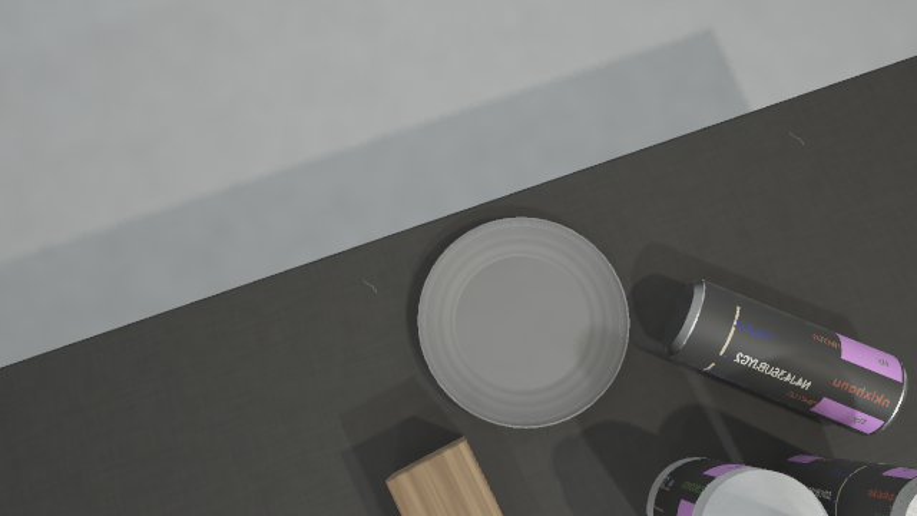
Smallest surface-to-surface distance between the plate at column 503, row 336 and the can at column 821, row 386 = 2.2 centimetres
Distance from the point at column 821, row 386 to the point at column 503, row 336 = 19.3 centimetres
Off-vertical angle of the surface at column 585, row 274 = 69 deg
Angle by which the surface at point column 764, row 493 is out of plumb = 37 deg
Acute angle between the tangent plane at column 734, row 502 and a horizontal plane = 53 deg
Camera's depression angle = 77 deg
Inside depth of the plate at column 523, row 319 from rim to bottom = 1.2 centimetres
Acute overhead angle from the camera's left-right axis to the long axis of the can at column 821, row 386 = 23 deg
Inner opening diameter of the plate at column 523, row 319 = 13.6 centimetres
